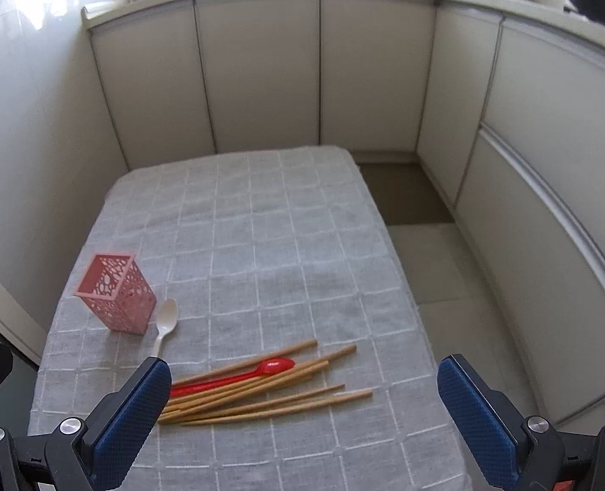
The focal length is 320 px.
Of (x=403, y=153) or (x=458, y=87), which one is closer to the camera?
(x=458, y=87)

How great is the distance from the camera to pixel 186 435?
0.307m

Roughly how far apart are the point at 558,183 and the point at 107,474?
72.0cm

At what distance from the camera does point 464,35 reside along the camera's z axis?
682 millimetres

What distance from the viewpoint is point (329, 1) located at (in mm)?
776

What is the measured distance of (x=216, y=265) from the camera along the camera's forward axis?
491mm

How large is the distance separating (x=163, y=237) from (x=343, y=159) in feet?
1.386

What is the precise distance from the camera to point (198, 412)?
0.324 meters

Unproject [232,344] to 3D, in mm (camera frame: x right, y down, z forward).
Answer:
(-92, 129, 395)

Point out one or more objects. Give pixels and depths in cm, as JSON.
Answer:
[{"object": "grey checked tablecloth", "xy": [271, 215], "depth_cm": 57.5}, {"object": "red spoon", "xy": [237, 378], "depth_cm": 36.0}]

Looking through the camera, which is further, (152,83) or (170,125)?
(170,125)

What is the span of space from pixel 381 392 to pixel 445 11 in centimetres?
107.8

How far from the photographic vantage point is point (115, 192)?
66.1 centimetres

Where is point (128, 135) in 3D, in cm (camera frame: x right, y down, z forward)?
(-66.4, -42.9, 103.0)

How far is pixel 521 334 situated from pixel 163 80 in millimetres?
1311

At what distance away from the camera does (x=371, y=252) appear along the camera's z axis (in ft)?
1.645

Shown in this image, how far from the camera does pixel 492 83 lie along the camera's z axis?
2.066 ft

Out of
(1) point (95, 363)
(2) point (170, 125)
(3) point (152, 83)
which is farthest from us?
(2) point (170, 125)
